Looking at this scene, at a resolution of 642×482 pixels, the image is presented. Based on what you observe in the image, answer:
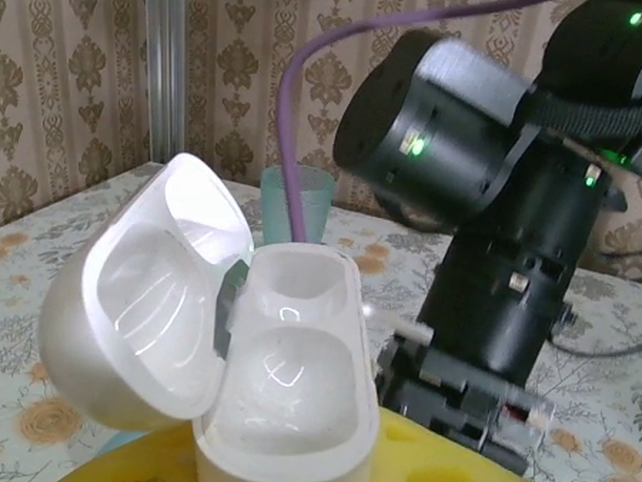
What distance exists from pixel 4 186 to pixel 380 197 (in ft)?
1.78

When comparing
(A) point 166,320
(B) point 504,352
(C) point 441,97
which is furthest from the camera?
(B) point 504,352

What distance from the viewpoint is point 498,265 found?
0.25 metres

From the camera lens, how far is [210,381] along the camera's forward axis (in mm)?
65

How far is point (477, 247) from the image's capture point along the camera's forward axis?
0.848 ft

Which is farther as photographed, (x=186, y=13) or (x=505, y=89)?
(x=186, y=13)

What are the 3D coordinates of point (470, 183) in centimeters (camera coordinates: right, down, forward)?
(6.1, -2.4, 23.3)

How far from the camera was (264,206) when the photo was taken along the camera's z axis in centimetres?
57.5

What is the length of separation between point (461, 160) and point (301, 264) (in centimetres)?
14.9

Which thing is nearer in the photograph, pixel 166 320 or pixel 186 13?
pixel 166 320

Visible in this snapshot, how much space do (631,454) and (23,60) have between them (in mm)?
701

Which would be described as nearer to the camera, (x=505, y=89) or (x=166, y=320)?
(x=166, y=320)

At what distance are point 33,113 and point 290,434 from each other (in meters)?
0.70

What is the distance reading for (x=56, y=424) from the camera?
0.37 meters

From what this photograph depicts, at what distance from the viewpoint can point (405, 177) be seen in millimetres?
229

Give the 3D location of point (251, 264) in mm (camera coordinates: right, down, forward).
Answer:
(-12, 4, 95)

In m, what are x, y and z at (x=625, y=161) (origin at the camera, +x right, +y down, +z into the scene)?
(0.119, -0.031, 0.225)

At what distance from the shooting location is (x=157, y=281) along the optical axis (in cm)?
7.1

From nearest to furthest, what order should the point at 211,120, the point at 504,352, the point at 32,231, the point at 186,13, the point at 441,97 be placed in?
1. the point at 441,97
2. the point at 504,352
3. the point at 32,231
4. the point at 186,13
5. the point at 211,120

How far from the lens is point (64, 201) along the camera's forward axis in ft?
2.29

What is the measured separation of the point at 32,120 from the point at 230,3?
1.048ft

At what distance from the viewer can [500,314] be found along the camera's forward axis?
9.66 inches

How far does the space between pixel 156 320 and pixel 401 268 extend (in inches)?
22.76
